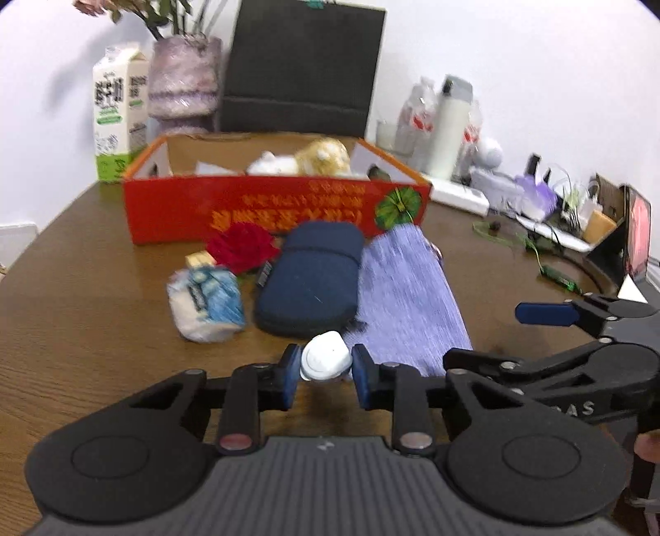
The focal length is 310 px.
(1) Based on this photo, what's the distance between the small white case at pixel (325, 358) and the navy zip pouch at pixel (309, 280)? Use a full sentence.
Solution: The segment joining the small white case at pixel (325, 358) and the navy zip pouch at pixel (309, 280) has a length of 86 millimetres.
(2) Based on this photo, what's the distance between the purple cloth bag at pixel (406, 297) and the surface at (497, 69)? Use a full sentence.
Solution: The segment joining the purple cloth bag at pixel (406, 297) and the surface at (497, 69) has a length of 706 millimetres.
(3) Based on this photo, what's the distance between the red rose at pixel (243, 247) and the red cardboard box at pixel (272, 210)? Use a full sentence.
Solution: The segment joining the red rose at pixel (243, 247) and the red cardboard box at pixel (272, 210) has a length of 63 millimetres.
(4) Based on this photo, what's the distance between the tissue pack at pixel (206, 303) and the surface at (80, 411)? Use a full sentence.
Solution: The segment joining the tissue pack at pixel (206, 303) and the surface at (80, 411) has a length of 115 millimetres.
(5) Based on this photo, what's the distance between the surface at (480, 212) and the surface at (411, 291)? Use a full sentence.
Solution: The segment joining the surface at (480, 212) and the surface at (411, 291) has a length of 343 millimetres.
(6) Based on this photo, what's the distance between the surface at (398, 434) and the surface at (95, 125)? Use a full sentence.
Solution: The segment joining the surface at (398, 434) and the surface at (95, 125) has a length of 551 millimetres.
